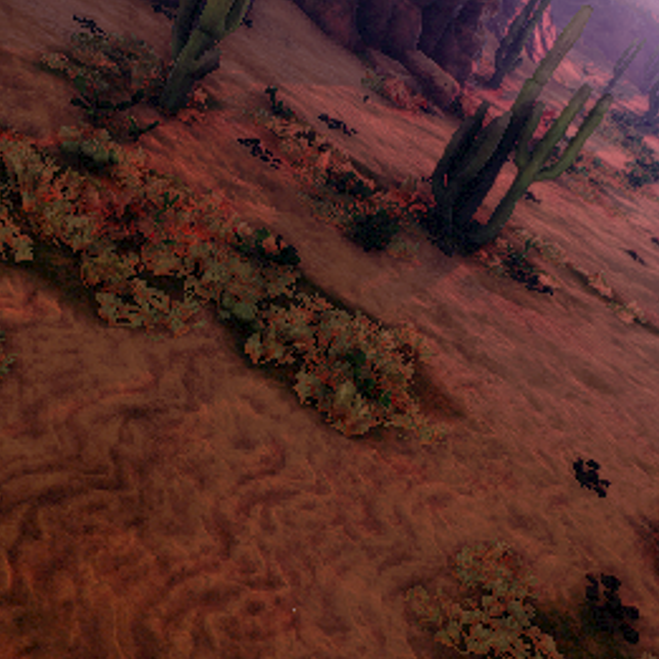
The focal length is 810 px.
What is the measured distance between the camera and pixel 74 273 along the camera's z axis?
26.6 feet

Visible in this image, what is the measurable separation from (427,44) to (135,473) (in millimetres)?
21629

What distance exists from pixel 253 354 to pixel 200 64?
5.89 meters

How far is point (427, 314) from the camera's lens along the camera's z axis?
461 inches

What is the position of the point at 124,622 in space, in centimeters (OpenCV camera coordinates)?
(-135, 193, 500)

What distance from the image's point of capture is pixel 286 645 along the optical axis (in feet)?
18.1

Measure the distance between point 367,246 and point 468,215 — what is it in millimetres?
3208

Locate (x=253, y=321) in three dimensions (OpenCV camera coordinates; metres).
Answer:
(-0.85, -0.04, 8.87)

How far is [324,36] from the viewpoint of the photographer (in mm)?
22531

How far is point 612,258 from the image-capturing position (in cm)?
1923

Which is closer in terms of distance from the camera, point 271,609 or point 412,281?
point 271,609

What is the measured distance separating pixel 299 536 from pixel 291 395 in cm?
199

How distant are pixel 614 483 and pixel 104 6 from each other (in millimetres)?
12172

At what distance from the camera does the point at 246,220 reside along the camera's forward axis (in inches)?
443

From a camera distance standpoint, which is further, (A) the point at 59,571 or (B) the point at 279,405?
(B) the point at 279,405

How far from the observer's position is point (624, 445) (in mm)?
11363

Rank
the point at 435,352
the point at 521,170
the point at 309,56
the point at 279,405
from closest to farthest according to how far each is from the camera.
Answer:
the point at 279,405, the point at 435,352, the point at 521,170, the point at 309,56

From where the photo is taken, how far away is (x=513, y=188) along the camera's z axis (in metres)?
14.4

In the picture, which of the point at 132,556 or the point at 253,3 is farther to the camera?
the point at 253,3

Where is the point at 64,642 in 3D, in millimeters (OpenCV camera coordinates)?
(-1649, 1943, 4660)

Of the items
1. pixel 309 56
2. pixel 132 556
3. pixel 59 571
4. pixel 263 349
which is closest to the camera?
pixel 59 571

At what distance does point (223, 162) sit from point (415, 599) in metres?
7.91

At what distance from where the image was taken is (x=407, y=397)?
30.0ft
